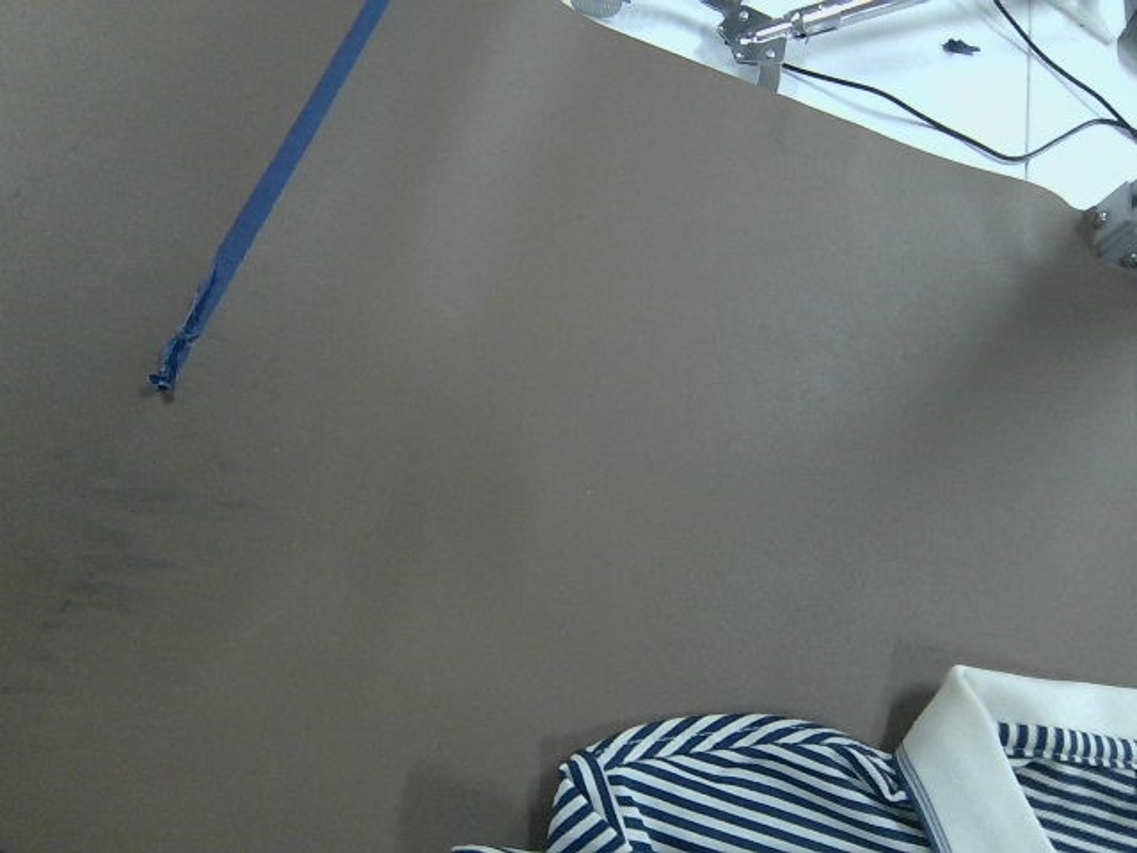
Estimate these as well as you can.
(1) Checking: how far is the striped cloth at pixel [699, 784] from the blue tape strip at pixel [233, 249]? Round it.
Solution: 26cm
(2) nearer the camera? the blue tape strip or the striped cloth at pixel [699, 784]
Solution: the striped cloth
